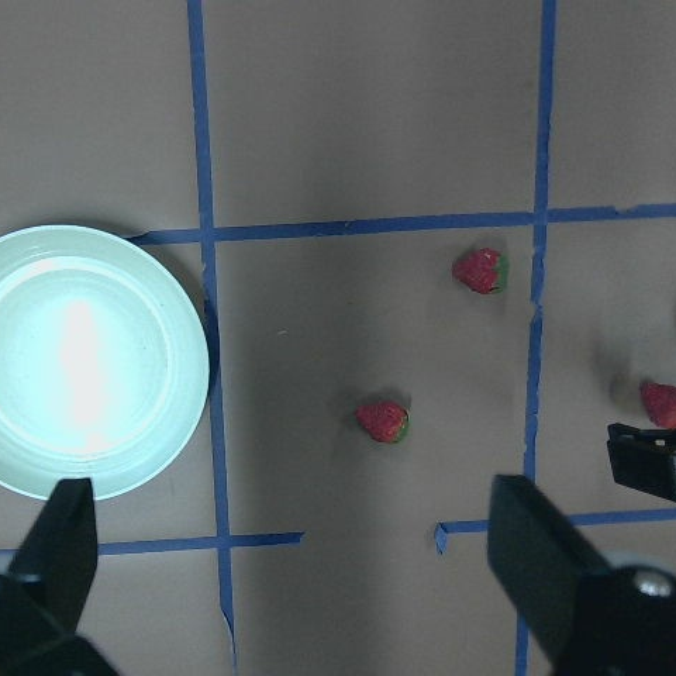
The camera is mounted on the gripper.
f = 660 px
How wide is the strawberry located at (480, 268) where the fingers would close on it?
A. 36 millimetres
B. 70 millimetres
A. 36 millimetres
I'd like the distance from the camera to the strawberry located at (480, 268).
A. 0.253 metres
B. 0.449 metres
B. 0.449 metres
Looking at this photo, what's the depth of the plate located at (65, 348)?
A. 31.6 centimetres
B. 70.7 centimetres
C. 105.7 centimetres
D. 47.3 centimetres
D. 47.3 centimetres
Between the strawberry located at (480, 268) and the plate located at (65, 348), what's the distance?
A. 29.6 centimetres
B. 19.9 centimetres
A. 29.6 centimetres
